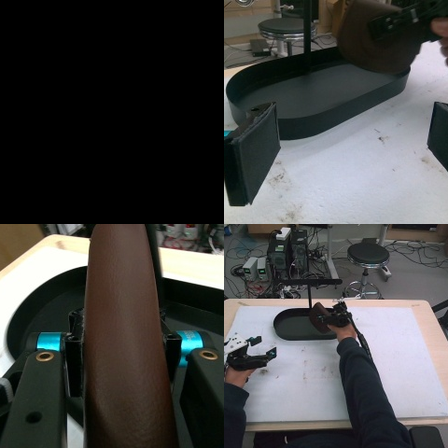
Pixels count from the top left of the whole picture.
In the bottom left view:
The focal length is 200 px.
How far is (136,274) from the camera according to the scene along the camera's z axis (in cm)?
9.1

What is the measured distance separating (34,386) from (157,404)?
0.04 m

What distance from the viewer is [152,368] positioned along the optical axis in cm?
7.6

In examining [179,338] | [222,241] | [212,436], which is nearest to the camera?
[212,436]

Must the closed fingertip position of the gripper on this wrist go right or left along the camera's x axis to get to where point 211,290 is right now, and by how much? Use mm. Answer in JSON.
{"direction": "right", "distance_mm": 83}

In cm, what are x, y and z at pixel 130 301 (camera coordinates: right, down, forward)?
(0.8, -1.5, 8.6)

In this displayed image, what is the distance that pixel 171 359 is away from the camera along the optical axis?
0.302 ft

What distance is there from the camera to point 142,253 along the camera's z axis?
97mm

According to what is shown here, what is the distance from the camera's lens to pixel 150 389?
72 millimetres

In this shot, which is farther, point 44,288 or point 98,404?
point 44,288

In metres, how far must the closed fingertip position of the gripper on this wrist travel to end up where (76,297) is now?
0.18

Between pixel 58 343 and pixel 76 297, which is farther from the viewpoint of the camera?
pixel 76 297

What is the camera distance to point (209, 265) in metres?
0.25

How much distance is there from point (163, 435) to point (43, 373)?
0.04 m

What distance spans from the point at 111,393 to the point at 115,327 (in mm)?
26

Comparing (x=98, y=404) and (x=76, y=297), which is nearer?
(x=98, y=404)

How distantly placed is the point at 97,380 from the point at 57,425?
0.03 metres

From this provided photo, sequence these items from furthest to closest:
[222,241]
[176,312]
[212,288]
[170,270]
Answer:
[222,241] → [170,270] → [176,312] → [212,288]

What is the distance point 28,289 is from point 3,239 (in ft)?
2.99

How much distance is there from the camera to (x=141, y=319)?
0.274 ft

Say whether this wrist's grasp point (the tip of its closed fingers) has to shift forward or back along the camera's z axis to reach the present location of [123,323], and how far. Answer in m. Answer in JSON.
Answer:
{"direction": "back", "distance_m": 0.031}

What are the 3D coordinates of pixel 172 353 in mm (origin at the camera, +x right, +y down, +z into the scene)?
(26, 8, 91)

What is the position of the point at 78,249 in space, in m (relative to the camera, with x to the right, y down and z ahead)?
(-0.062, -0.159, 0.370)

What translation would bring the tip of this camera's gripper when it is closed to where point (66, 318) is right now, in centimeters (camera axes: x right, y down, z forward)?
(-5.8, -2.8, 13.9)

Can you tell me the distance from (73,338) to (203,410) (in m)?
0.06

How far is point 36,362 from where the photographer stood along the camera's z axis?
7.3 cm

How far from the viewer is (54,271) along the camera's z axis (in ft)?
1.13
